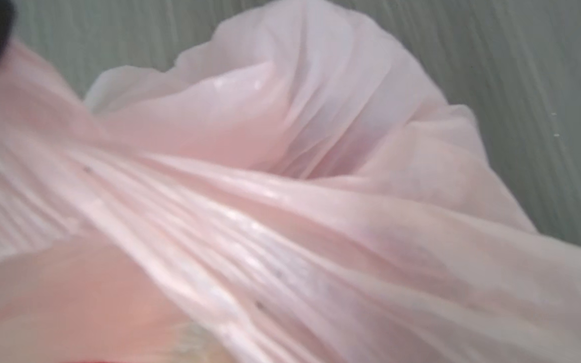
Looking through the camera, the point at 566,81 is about twenty-four centimetres away.
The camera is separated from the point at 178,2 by twenty-two centimetres.
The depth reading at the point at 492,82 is twenty-three centimetres.
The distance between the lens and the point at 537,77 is twenty-three centimetres.
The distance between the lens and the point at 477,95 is twenty-three centimetres.
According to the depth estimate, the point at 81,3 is twenty-two centimetres from the camera.
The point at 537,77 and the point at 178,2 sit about twenty-six centimetres from each other.
